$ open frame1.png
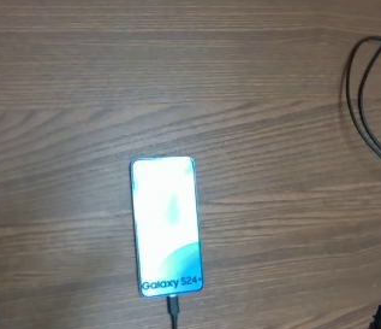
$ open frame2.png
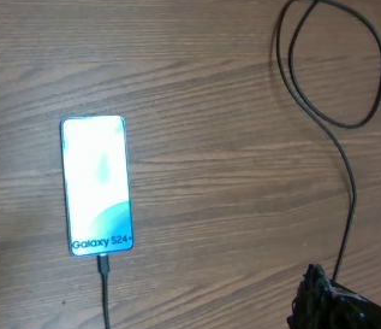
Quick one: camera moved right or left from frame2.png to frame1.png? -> Left.
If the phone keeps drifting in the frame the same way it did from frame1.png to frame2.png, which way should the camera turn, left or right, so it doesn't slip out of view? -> Left.
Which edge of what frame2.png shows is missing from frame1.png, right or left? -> Right.
